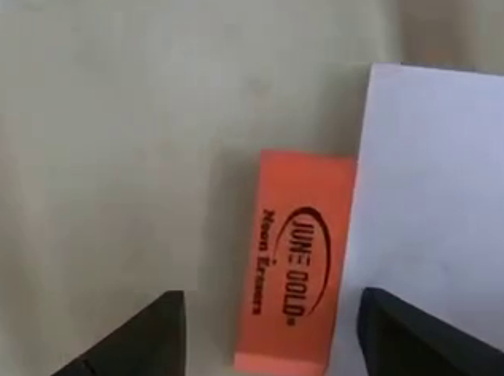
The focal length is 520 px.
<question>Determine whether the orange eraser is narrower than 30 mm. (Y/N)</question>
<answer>Y.</answer>
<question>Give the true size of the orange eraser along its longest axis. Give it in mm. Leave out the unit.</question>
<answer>42</answer>
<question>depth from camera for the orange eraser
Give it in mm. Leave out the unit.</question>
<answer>94</answer>
